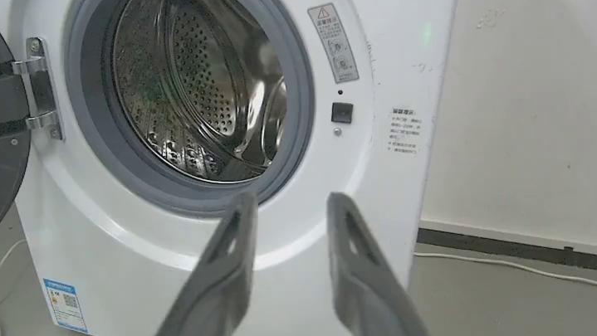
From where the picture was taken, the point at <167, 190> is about 0.569 metres away.
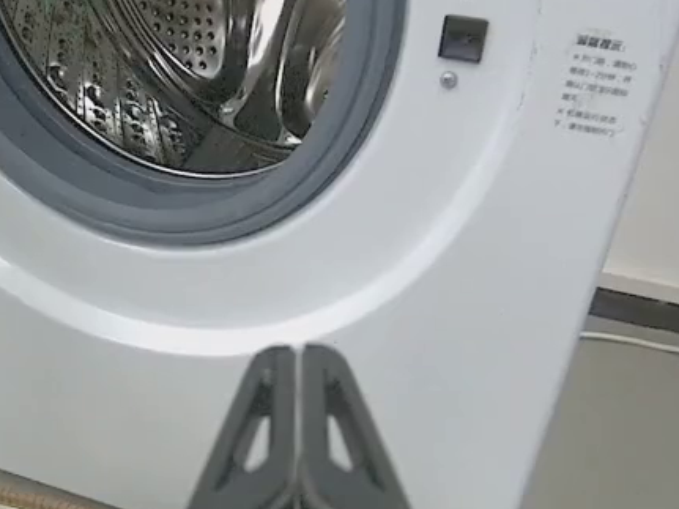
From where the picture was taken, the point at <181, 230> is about 0.514 metres away.
